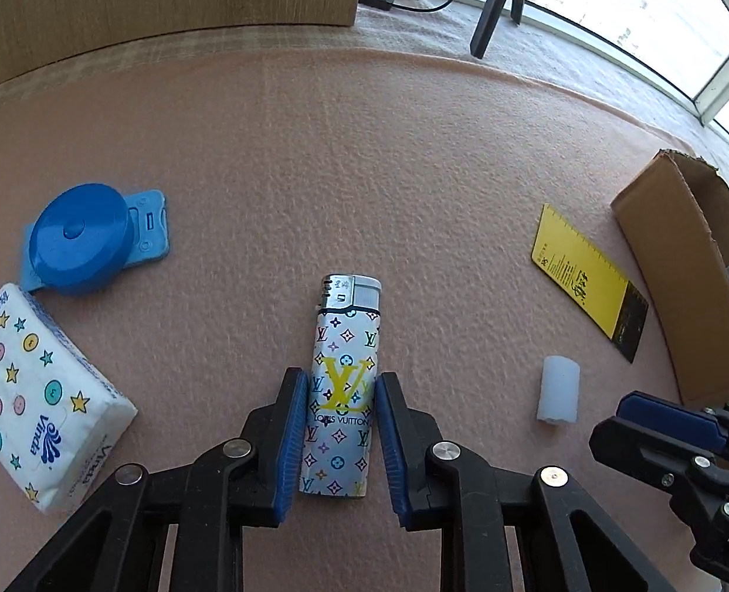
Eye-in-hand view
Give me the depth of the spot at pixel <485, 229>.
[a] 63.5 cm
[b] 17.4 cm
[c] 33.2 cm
b
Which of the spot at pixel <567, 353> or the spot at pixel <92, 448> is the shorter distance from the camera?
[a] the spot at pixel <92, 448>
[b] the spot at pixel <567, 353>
a
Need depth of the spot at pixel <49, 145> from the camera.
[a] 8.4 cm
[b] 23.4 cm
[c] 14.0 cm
c
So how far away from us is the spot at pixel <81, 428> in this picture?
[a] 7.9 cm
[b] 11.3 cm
a
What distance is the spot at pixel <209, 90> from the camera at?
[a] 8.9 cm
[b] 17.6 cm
b
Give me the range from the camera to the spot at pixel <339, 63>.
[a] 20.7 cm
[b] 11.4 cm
a
